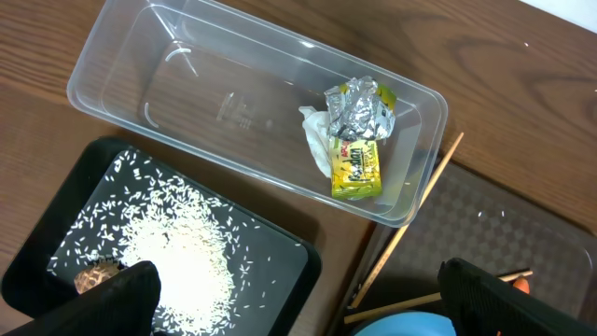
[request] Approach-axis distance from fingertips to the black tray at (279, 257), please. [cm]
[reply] 19.6 cm
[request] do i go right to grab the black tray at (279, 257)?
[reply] no
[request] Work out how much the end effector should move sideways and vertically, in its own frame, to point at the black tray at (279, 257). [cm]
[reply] 2.4 cm left and 17.1 cm down
